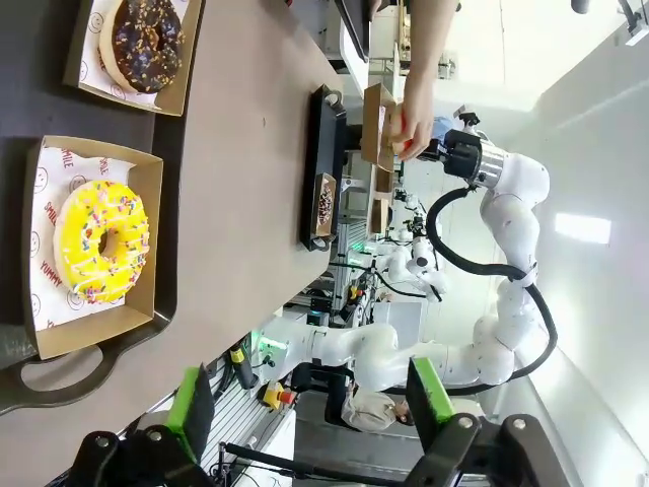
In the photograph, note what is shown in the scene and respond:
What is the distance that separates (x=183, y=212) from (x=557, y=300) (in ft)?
11.45

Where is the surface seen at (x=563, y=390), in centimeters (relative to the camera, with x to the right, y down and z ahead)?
(208.3, 118.4, 248.3)

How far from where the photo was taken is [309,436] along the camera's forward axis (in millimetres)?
4123

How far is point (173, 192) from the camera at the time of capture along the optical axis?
337mm

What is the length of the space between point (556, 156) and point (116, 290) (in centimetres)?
394.1

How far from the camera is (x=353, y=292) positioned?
2.98 metres

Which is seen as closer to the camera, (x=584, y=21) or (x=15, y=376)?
(x=15, y=376)

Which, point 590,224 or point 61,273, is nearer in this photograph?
point 61,273

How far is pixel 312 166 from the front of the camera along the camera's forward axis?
2.755 feet

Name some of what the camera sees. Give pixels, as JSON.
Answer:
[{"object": "yellow donut", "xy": [100, 240]}]

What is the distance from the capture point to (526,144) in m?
3.82

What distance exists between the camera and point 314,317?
294.2cm

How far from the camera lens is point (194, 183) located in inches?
16.56

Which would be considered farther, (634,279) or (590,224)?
(590,224)

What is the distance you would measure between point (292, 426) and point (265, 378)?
0.41 meters

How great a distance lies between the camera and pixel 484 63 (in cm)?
361.8

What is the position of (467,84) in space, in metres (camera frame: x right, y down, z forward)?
(1.755, -1.942, 3.769)

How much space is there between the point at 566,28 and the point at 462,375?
4224 mm
